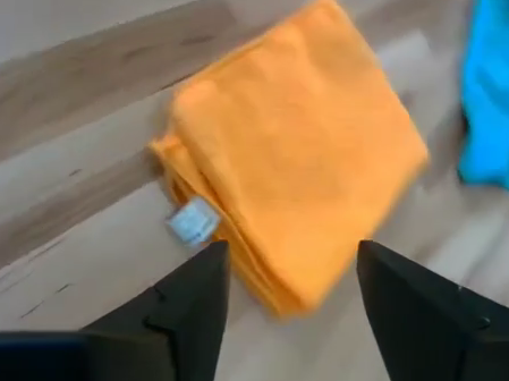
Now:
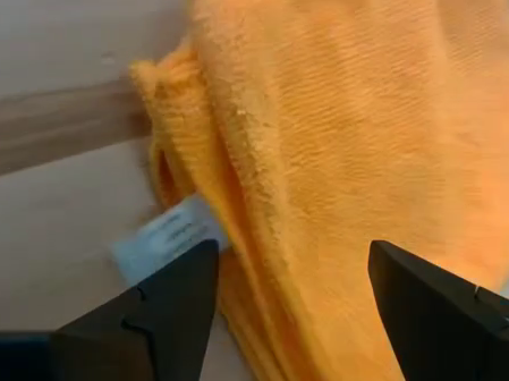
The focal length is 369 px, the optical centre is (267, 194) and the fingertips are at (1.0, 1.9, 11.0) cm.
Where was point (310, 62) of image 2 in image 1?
[238, 116]
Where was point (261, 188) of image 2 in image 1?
[225, 188]
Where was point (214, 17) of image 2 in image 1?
[182, 113]
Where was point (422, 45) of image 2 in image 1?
[301, 87]
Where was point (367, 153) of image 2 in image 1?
[283, 153]
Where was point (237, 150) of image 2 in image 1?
[209, 171]
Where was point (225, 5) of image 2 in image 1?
[186, 106]
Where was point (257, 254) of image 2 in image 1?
[235, 222]
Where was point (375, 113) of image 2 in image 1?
[283, 131]
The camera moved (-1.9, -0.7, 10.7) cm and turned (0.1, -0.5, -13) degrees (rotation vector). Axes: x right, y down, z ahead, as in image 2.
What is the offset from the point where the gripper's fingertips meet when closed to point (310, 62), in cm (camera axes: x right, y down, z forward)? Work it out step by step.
In image 1: (238, 116)
Lens distortion: small
Without the rotation = (238, 116) rotated by (-0.1, 0.5, 13) degrees = (259, 113)
Disparity in x = 259 − 310 = -51 px
Pixels from centre = 259 − 267 = -8 px
Depth = (focal length × move right − pixels from centre × move ahead) / disparity = (369 × (-1.9) − (-8) × 10.7) / (-51) = (-701.1 − (-85.6)) / (-51) = -615.5 / (-51) = 12.1 cm
Right of the camera = (x − centre x) × depth / focal length = (310 − 267) × 12.1 / 369 = 1.4 cm
Down from the camera = (y − centre y) × depth / focal length = (62 − 194) × 12.1 / 369 = -4.3 cm
From the fingertips = (right, down, depth) − fingertips = (1.4, -4.3, 12.1) − (1.0, 1.9, 11.0) = (0.4, -6.2, 1.1) cm
Would the fingertips close on that exact spot? no
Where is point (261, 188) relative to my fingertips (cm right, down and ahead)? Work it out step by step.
In image 1: (225, 188)
Lens distortion: small
Without the rotation = (225, 188) rotated by (-0.1, 0.5, 13) degrees = (231, 180)
Disparity in x = 231 − 261 = -30 px
Pixels from centre = 231 − 267 = -36 px
Depth = (focal length × move right − pixels from centre × move ahead) / disparity = (369 × (-1.9) − (-36) × 10.7) / (-30) = (-701.1 − (-385.2)) / (-30) = -315.9 / (-30) = 10.5 cm
Right of the camera = (x − centre x) × depth / focal length = (261 − 267) × 10.5 / 369 = -0.2 cm
Down from the camera = (y − centre y) × depth / focal length = (188 − 194) × 10.5 / 369 = -0.2 cm
From the fingertips = (right, down, depth) − fingertips = (-0.2, -0.2, 10.5) − (1.0, 1.9, 11.0) = (-1.2, -2.1, -0.5) cm
Would the fingertips close on that exact spot? no
